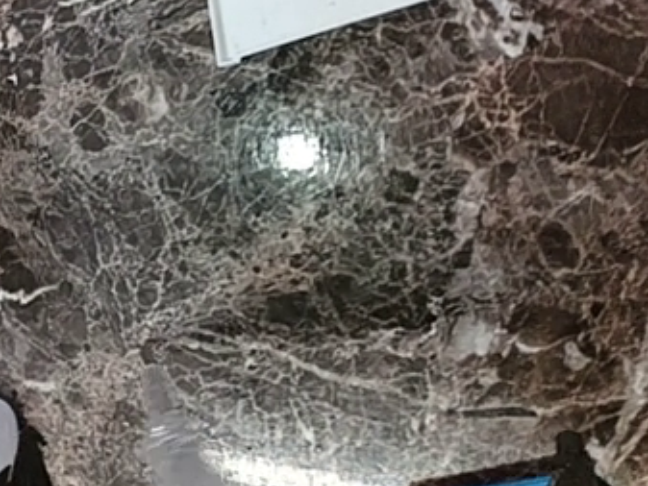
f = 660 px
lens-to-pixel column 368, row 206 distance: 15.8 cm
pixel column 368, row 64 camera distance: 15.6 cm
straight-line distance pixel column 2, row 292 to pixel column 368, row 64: 15.8 cm
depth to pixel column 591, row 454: 13.6 cm
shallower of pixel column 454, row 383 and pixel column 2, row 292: pixel column 454, row 383
